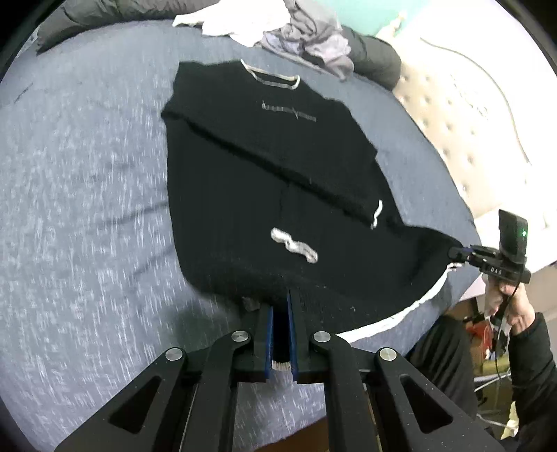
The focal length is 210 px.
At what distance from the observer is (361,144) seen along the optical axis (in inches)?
17.52

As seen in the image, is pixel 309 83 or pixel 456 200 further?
pixel 456 200

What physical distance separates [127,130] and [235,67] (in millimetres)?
292

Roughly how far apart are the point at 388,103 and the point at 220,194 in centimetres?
103.2

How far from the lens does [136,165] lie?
210mm

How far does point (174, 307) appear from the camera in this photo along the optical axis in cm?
18.4

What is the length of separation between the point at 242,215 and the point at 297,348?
0.201 metres

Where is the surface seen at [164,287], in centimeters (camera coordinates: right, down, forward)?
(-11.4, 4.9, 18.7)

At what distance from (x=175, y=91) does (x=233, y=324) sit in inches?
13.88

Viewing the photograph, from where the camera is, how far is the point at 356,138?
0.450 m

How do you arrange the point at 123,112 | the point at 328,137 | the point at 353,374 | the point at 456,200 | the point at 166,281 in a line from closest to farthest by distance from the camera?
the point at 353,374 < the point at 166,281 < the point at 123,112 < the point at 328,137 < the point at 456,200

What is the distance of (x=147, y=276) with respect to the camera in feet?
0.598

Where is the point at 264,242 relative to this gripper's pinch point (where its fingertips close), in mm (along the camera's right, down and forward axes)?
(-18, -29, 124)

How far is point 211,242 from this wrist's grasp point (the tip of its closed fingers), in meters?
0.125

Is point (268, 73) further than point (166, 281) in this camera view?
Yes

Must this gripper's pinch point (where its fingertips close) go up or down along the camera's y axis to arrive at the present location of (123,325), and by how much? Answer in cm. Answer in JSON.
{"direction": "down", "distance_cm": 4.8}

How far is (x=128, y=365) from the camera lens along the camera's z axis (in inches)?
5.36

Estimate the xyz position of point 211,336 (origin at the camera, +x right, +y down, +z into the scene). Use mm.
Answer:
(-68, 97, 188)

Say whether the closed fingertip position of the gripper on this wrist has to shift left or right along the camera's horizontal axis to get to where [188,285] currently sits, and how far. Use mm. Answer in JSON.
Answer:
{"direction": "left", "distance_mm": 92}

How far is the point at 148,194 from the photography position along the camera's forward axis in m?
0.209

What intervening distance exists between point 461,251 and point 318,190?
264mm

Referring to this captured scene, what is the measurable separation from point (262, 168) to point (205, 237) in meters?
0.135

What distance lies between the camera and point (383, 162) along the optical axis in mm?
500

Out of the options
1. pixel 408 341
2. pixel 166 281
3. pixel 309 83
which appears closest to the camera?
pixel 166 281

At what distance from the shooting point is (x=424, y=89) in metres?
0.742

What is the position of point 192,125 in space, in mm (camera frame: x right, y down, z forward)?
(-122, -156, 251)
